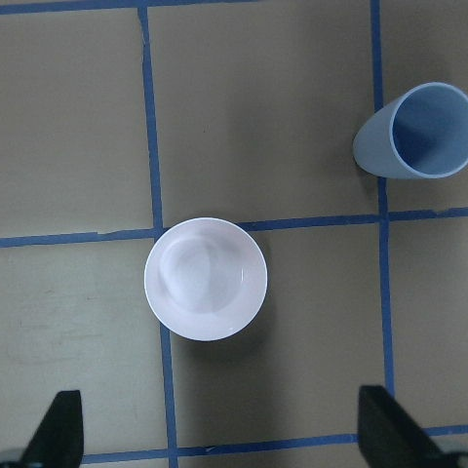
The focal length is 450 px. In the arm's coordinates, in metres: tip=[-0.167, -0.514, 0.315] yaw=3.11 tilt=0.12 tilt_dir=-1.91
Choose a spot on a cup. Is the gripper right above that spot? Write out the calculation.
Cup: at (425, 136)
Where the gripper would land: (185, 289)
Gap right in the image ≈ 0.233 m
Gap up in the image ≈ 0.149 m
Image right, in the arm's axes = (cos(yaw), sin(yaw)) = (cos(3.11), sin(3.11)) = (-1.000, 0.032)
Image up, in the arm's axes = (-sin(yaw), cos(yaw)) = (-0.032, -1.000)
Move = gap right × image right + gap up × image up = 0.233 × (-1.000, 0.032) + 0.149 × (-0.032, -1.000) = (-0.238, -0.142) m
Target = tip + move = (-0.167, -0.514) + (-0.238, -0.142) = (-0.405, -0.656) m
Length of the move = √((-0.238)² + (-0.142)²) = 0.277 m
Lined up (within 0.02 m)? 0.277 ≥ 0.02, so no
